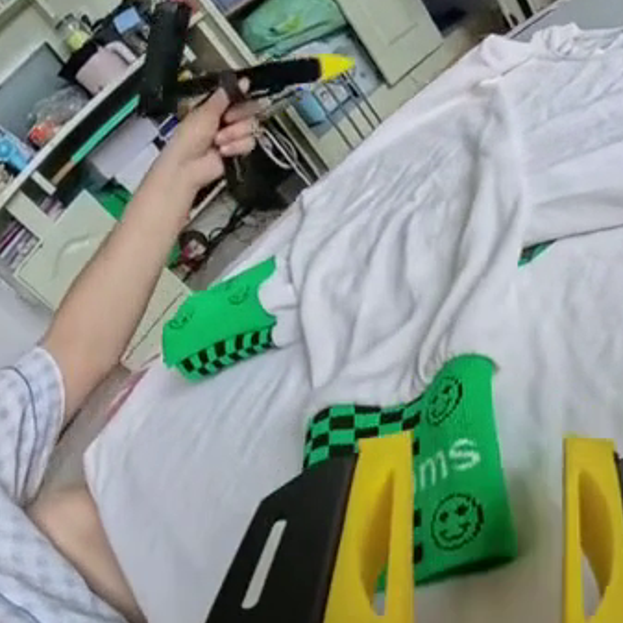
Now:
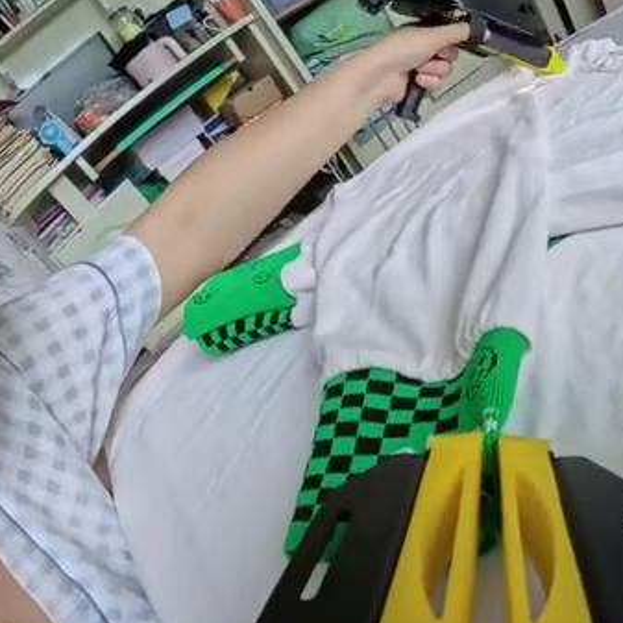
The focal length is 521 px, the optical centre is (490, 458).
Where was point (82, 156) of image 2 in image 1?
[37, 170]
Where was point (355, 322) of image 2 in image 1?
[338, 342]
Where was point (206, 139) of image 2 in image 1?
[161, 142]
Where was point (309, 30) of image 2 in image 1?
[260, 24]
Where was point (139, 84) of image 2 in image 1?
[90, 91]
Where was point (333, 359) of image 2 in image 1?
[319, 381]
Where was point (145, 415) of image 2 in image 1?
[129, 444]
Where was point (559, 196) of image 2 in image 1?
[539, 201]
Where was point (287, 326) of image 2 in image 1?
[269, 346]
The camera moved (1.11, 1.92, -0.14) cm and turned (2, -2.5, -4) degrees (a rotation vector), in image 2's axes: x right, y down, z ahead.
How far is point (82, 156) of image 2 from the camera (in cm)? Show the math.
Match in image 1: (37, 170)
Lens distortion: too large to triangulate
Depth by eye ≈ 141.6 cm
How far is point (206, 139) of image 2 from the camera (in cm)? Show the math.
Match in image 1: (161, 142)
Lens distortion: too large to triangulate
Depth by eye ≈ 188.4 cm
